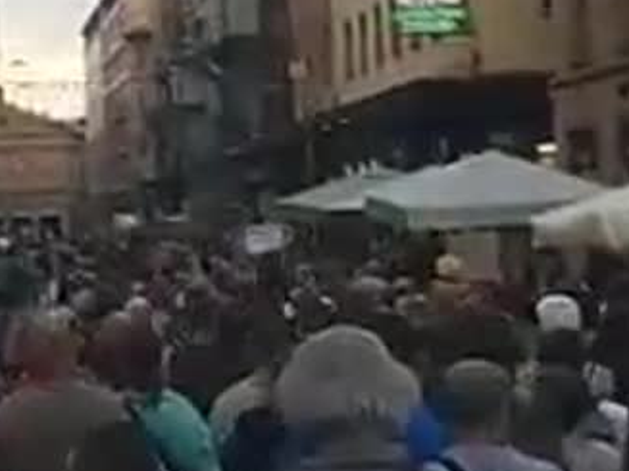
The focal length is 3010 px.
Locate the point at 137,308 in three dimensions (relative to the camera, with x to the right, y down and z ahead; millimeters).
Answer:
(-666, 275, 11339)

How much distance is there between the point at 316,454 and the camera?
22.5 ft

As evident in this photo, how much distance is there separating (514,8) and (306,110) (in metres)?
24.6

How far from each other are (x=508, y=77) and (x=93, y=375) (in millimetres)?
41701

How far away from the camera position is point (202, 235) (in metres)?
67.1

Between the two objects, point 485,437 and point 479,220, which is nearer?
point 485,437

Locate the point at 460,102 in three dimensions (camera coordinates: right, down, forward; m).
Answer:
(2.58, -2.35, 53.35)

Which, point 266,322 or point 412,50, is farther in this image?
point 412,50

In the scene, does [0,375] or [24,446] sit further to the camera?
[0,375]

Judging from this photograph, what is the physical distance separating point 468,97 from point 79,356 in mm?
43076

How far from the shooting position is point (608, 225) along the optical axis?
18.9 m

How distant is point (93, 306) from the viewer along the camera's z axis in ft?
63.0

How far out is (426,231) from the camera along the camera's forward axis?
26224 mm

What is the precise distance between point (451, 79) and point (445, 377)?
45.3 metres

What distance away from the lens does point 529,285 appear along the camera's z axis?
26387 mm

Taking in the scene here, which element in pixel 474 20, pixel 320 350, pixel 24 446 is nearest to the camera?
pixel 320 350

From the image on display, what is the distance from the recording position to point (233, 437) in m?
10.4

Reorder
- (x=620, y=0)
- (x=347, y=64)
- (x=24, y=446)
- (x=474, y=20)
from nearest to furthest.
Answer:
(x=24, y=446) < (x=620, y=0) < (x=474, y=20) < (x=347, y=64)

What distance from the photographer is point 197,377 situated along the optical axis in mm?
12131

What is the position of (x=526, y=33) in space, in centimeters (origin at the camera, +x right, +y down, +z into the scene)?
(360, -344, 5140)

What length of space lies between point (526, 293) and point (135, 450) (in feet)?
45.9

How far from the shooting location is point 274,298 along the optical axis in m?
16.4

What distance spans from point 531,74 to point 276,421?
4204 centimetres
